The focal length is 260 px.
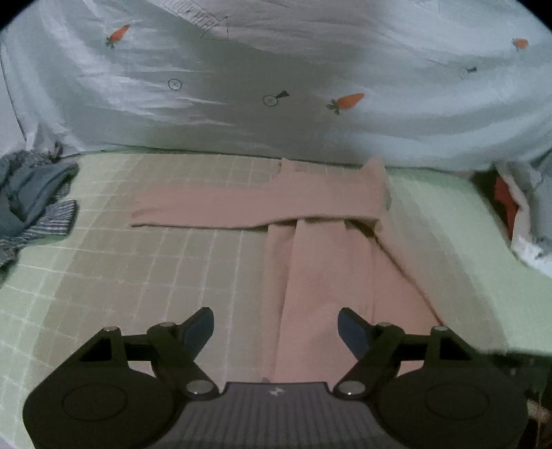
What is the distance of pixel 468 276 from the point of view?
0.335 m

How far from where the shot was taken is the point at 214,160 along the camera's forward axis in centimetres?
48.6

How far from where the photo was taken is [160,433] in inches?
1.61

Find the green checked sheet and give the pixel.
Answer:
(138, 276)

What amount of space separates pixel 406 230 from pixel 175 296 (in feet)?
1.204

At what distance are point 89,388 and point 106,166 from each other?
581 millimetres

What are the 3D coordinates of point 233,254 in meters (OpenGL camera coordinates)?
(-0.055, -0.003, -0.330)

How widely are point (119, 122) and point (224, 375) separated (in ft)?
1.779

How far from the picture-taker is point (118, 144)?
0.490 metres

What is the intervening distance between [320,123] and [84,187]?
0.492 meters

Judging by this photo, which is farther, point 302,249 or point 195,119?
point 195,119

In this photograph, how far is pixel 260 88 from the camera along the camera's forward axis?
0.378 metres

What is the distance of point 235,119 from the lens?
43.4 centimetres

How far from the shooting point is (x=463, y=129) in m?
0.386

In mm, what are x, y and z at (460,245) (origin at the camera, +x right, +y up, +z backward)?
(341, 12, -384)

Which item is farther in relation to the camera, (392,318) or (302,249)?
(302,249)

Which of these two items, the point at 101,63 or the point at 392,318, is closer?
the point at 392,318

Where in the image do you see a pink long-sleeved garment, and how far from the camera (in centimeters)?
[328, 262], 32.7 centimeters

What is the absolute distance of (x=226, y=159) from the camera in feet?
1.607
